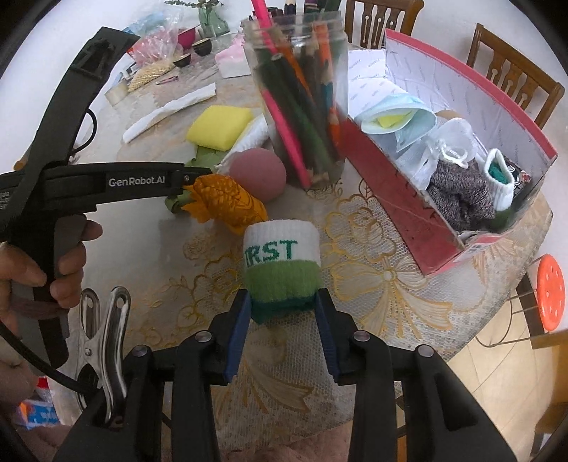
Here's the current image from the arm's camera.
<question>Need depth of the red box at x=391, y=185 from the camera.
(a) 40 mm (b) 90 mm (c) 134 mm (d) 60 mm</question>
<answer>c</answer>
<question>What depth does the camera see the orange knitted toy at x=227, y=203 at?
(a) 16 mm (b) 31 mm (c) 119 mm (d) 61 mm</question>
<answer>c</answer>
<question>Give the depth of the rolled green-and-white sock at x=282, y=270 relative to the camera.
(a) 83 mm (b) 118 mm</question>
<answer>b</answer>
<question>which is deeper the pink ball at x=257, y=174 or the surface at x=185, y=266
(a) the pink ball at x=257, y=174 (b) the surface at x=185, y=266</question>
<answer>b</answer>
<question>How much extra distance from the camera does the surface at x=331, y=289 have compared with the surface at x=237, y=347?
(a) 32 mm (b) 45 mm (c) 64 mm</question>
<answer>c</answer>
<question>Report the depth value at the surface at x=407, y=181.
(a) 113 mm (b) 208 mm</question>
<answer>a</answer>
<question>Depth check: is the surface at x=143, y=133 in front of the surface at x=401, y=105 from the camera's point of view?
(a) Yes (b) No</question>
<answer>b</answer>
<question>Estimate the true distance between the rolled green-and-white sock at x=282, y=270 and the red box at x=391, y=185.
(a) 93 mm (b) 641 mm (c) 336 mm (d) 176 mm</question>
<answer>a</answer>
